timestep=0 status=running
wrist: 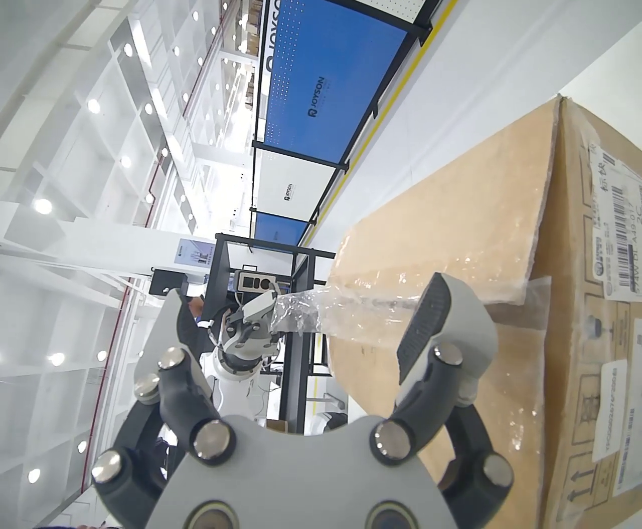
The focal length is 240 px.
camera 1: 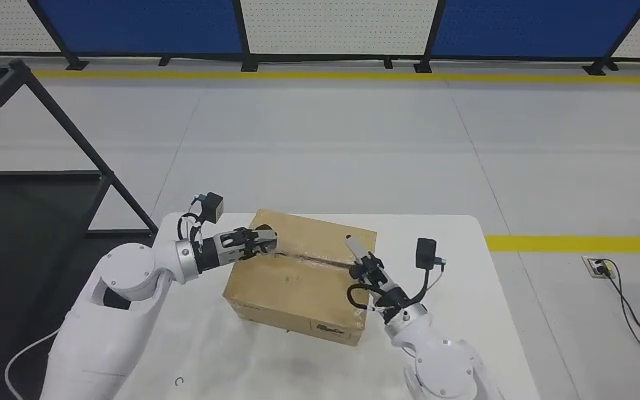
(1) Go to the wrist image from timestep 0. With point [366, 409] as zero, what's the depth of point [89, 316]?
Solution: By about 346.2 centimeters.
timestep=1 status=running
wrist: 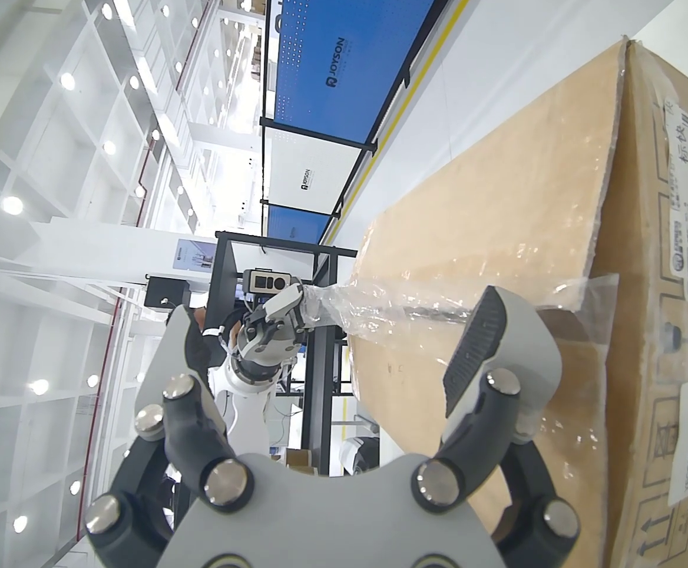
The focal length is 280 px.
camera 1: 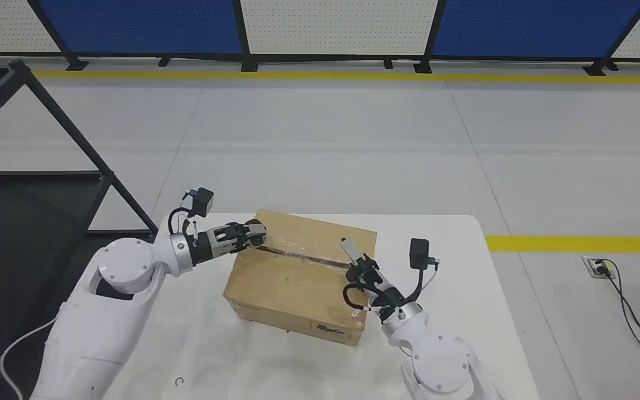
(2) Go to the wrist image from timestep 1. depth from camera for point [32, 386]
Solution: That's 308.2 centimeters.
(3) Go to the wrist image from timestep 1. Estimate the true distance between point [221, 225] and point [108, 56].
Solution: Looks like 290.4 centimeters.
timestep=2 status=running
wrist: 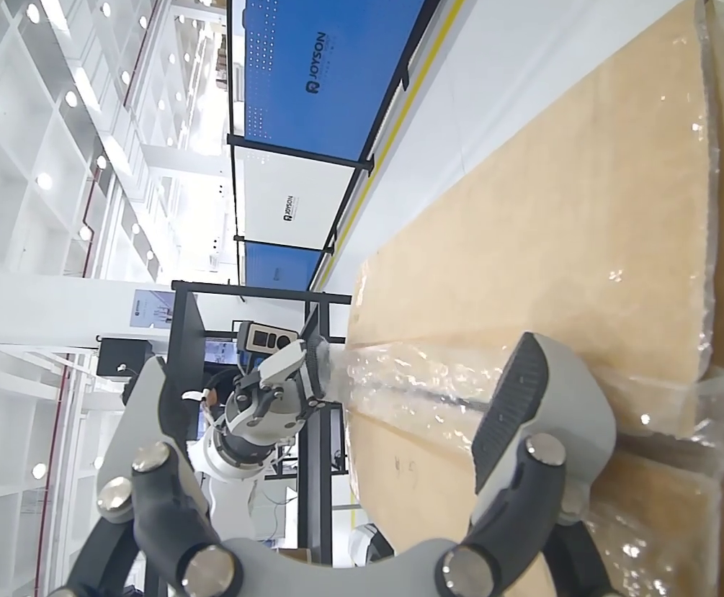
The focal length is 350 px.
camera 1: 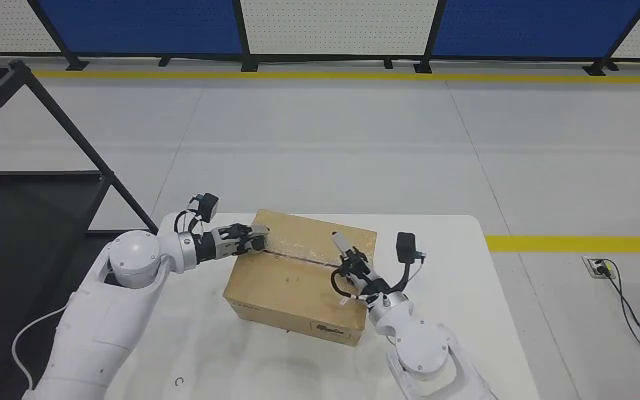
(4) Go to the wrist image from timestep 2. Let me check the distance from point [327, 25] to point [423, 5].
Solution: Looks like 51.3 centimeters.
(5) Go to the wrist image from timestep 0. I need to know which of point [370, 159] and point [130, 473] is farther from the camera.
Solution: It's point [370, 159].
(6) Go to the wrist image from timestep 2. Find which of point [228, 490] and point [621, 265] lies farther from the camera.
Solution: Point [228, 490] is further.
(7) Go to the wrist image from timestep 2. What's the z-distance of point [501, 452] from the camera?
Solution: About 7.8 centimeters from the camera.
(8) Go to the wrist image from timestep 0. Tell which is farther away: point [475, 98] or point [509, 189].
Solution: Point [475, 98] is the more distant one.
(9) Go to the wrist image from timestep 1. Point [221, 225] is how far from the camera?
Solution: I'd estimate 535.9 centimeters.
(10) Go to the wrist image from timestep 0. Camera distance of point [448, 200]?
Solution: About 18.2 centimeters from the camera.
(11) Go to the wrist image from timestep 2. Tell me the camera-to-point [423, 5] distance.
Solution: Roughly 182.0 centimeters.
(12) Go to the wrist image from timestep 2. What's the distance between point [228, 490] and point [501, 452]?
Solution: Around 37.1 centimeters, point to point.
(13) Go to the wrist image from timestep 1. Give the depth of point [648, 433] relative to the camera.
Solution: Its depth is about 9.0 centimeters.
